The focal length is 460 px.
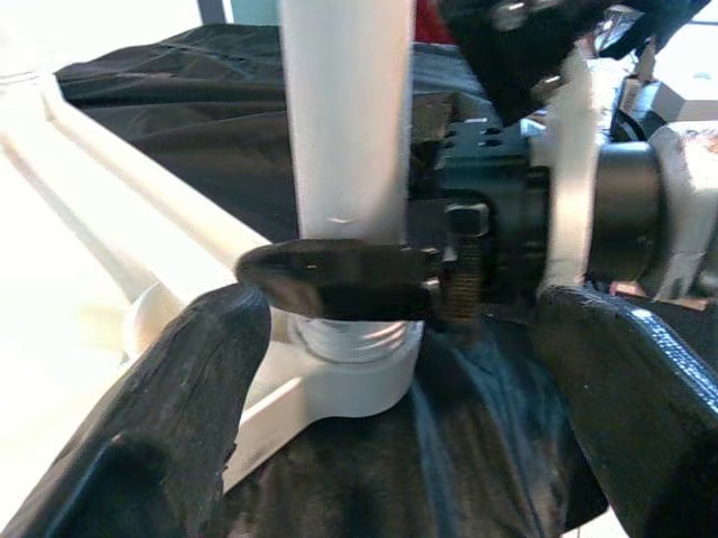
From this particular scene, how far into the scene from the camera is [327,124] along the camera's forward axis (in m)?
0.132

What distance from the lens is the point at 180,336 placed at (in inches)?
2.76

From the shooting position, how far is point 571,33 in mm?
110

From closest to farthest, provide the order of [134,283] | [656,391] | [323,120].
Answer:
[656,391], [323,120], [134,283]

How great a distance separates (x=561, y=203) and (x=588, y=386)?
0.196ft

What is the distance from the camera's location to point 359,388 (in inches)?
7.13

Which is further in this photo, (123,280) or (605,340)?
(123,280)

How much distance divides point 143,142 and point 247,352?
0.365 meters

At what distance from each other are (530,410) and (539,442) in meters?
0.014

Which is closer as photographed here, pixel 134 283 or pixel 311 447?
pixel 311 447

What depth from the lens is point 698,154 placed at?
0.411 ft

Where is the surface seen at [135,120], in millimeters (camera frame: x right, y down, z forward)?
(-214, -138, 417)

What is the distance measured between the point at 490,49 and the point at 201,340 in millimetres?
104

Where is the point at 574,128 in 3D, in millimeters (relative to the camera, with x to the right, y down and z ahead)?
(55, -38, 121)

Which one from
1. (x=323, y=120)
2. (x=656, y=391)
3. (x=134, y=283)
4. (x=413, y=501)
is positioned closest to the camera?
(x=656, y=391)

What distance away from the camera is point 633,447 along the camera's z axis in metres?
0.069

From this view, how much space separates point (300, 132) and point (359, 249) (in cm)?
4.0

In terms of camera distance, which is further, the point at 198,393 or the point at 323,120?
the point at 323,120

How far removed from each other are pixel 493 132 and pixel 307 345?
105 millimetres

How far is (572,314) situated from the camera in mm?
88

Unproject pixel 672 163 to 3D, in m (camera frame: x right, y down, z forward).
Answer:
(0.087, -0.031, 0.130)

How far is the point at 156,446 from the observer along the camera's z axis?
57mm

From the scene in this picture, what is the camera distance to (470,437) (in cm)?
18.4
